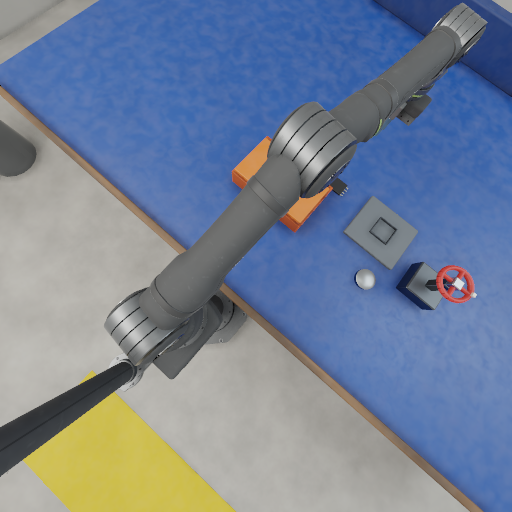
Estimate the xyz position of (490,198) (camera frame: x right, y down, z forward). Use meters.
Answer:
(0.870, -0.213, 0.785)

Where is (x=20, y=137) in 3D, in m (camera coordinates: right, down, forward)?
(-1.604, -0.807, 1.441)

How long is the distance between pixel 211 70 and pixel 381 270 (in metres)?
0.967

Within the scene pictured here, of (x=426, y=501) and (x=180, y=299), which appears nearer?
(x=180, y=299)

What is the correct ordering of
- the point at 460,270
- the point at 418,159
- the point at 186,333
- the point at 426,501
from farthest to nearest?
the point at 426,501 > the point at 418,159 > the point at 460,270 > the point at 186,333

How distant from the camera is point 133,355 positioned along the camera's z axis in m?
0.362

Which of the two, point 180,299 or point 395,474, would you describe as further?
point 395,474

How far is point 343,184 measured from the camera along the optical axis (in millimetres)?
746

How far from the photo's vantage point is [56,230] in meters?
1.444

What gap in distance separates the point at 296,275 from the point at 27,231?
1.850 metres

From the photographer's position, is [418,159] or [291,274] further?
[418,159]

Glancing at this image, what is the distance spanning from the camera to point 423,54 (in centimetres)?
34.8

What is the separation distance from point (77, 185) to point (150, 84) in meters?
1.158

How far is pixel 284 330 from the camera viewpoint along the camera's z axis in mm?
647

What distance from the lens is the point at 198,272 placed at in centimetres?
33.8

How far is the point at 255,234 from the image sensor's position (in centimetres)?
32.1

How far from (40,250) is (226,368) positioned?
1.463 metres

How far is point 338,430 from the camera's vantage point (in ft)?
4.349

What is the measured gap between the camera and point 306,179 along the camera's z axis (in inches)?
11.06

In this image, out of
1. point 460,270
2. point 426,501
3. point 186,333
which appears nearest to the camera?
point 186,333

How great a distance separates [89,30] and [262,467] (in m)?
2.274

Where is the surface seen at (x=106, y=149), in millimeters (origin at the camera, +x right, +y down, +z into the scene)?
(-510, -363, 721)

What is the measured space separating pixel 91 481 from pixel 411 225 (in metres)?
2.060
